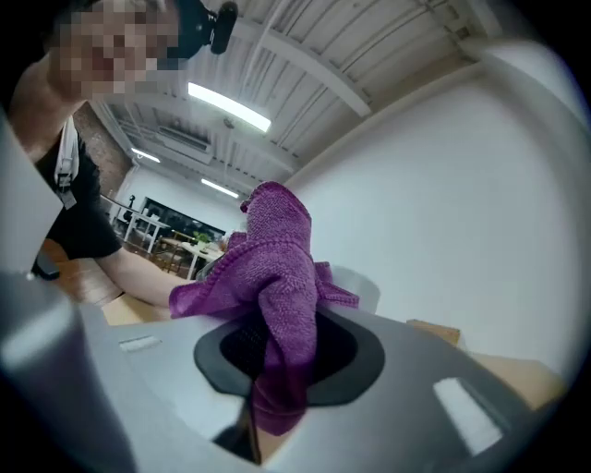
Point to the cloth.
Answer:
[276,276]

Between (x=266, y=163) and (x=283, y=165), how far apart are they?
1.835 ft

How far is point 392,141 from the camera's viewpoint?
895mm

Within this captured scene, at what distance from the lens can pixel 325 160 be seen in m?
1.782

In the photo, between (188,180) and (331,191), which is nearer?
(331,191)

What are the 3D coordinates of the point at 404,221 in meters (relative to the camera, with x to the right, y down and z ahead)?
(0.628, -0.061, 0.681)

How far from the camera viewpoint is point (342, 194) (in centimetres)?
127.0

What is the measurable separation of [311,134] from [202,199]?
11.217ft

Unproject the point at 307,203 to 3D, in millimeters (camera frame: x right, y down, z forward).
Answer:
(168, -365, 1787)

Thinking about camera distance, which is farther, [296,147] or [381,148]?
[296,147]

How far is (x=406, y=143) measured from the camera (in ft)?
2.543

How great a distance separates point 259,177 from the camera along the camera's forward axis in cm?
344.6

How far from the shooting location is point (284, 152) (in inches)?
93.84

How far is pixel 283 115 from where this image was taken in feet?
5.409

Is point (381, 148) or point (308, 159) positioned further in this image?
point (308, 159)

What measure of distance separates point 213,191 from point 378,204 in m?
4.212

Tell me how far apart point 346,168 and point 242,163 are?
2.589 metres

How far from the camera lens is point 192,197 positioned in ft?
11.292
